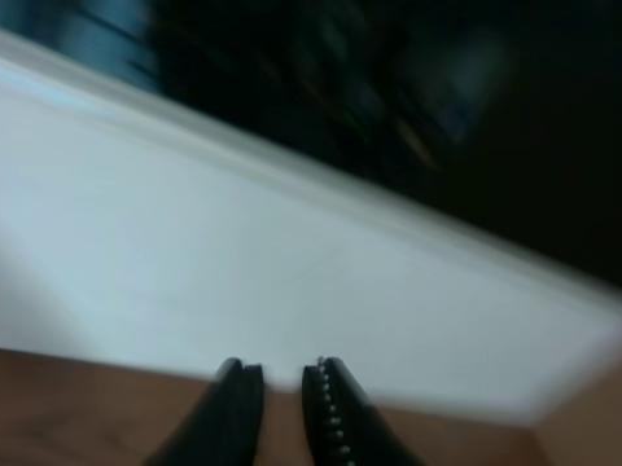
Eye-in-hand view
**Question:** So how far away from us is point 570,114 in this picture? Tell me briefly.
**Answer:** Approximately 29 inches.

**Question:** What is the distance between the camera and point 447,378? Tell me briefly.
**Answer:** It's about 35 inches away.

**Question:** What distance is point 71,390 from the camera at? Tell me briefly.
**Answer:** Around 21 inches.

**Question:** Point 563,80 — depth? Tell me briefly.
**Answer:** The camera is 28 inches from point 563,80.

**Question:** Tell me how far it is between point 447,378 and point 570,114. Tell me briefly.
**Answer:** Around 21 inches, point to point.

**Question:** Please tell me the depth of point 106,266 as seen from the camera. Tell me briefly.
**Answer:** Approximately 19 inches.

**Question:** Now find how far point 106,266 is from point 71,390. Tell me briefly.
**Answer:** approx 7 inches

